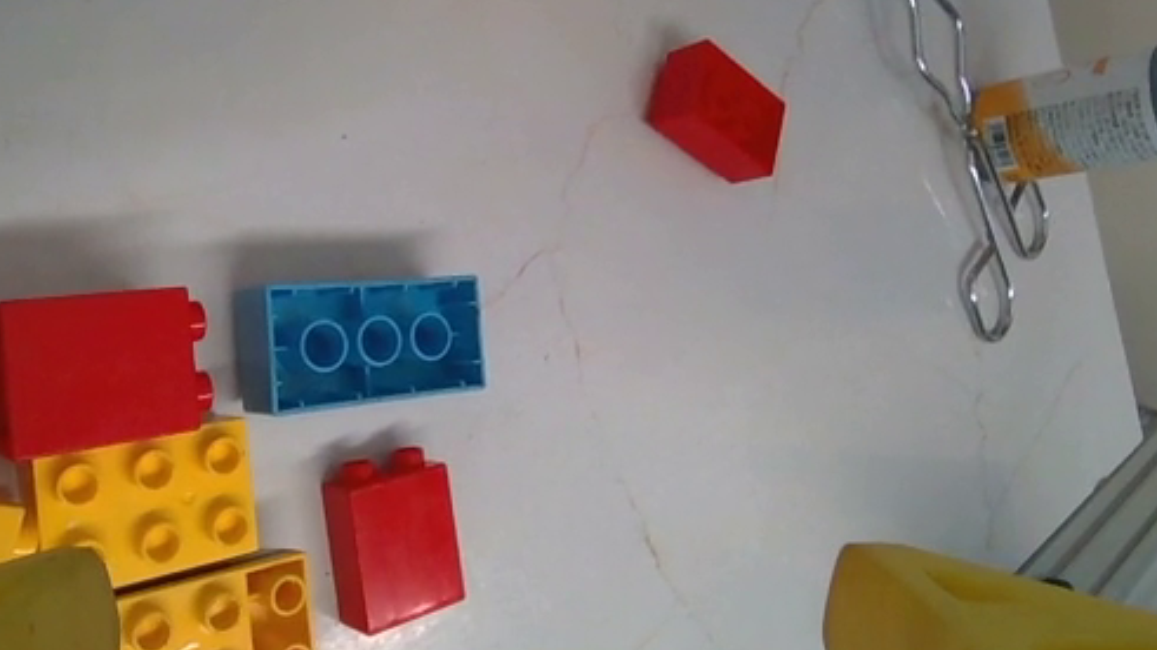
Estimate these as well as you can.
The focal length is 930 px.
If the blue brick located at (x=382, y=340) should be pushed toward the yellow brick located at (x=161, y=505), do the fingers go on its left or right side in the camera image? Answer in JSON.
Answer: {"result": "right"}
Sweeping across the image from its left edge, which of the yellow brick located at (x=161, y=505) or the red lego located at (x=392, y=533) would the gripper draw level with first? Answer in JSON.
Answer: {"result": "the yellow brick"}
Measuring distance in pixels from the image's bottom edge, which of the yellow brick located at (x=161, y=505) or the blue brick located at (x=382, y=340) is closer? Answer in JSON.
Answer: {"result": "the yellow brick"}
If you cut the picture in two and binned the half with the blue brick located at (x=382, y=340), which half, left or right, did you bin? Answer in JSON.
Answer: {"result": "left"}
